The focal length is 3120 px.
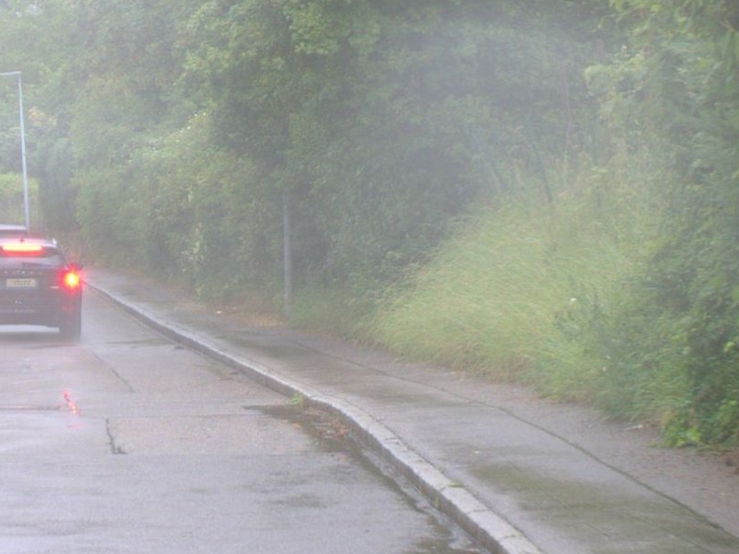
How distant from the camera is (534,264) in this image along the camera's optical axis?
27.7 metres

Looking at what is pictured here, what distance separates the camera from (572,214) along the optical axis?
94.5ft

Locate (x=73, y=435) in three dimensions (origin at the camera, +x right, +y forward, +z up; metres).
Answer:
(-2.18, 22.95, -1.16)

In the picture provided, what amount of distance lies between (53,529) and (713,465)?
12.5 ft

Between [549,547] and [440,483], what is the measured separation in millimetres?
3778

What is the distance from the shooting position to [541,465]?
17.8 metres

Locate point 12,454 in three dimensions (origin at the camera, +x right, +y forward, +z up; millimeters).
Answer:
(-2421, 21088, -1199)

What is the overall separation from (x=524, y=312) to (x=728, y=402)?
27.4 ft

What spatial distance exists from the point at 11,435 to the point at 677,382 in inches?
228

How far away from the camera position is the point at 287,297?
48851mm

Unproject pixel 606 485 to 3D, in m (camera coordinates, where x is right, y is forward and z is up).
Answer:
(1.25, 16.64, -1.10)

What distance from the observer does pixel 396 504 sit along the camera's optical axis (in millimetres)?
16975

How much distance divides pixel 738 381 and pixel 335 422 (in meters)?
7.12

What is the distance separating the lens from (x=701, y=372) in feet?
62.4

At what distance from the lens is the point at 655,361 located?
20068 millimetres

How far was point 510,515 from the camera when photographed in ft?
49.7

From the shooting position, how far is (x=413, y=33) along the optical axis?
33.6 m
